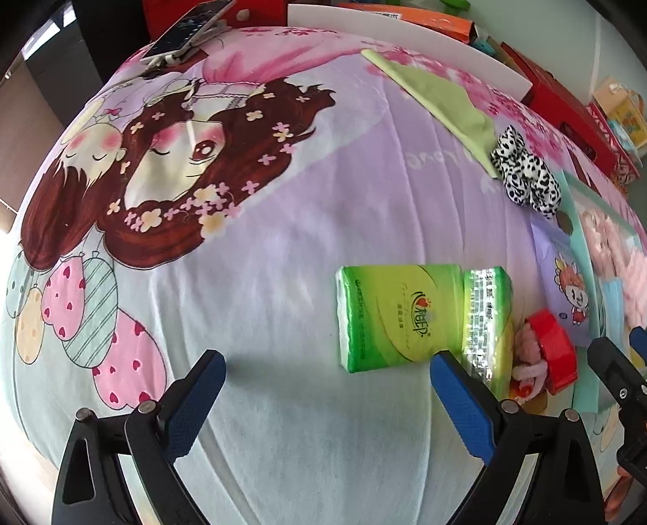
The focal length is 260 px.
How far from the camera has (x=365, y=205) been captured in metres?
0.149

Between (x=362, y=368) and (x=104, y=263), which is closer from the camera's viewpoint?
(x=362, y=368)

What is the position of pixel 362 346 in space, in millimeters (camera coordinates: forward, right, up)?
(103, 16, -35)

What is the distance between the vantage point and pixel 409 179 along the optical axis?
6.30 inches

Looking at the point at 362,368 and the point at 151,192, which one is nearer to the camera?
the point at 362,368

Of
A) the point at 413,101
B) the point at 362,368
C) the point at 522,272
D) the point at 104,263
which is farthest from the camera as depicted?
the point at 413,101

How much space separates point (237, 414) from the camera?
10.5 cm

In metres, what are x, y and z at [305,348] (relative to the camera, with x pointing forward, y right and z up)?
(0.119, -0.009, -0.041)

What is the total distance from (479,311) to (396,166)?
109 mm

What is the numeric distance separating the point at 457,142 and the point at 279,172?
0.154 m

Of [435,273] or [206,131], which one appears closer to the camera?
[435,273]

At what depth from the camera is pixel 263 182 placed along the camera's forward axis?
150mm

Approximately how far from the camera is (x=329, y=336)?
0.122m

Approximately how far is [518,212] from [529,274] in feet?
0.181

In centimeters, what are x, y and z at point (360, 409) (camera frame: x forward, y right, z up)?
(11.1, 1.8, -7.2)

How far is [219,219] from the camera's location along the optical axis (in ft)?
0.458

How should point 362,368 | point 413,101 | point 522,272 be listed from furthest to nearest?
point 413,101, point 522,272, point 362,368

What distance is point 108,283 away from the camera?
121 mm

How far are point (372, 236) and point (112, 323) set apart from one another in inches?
6.51

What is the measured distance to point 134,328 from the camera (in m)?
0.114

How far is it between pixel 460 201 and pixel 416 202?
0.123 ft

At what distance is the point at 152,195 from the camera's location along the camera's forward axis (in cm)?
14.3
